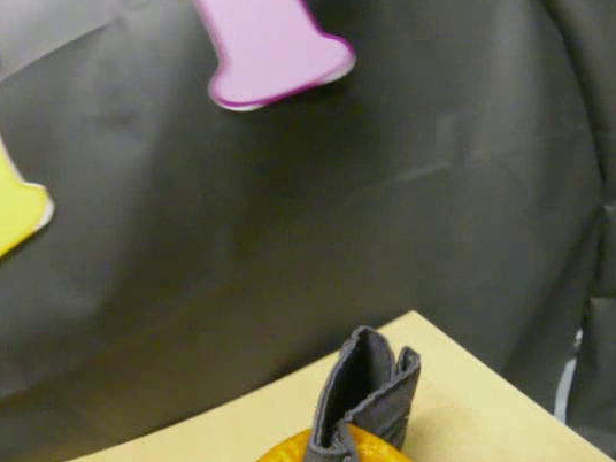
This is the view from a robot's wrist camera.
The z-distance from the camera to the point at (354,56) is 30.1 cm.
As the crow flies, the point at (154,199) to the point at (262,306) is 15.0 cm.
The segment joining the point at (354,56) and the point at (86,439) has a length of 56.2 cm.
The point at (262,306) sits 34.1 cm from the camera.
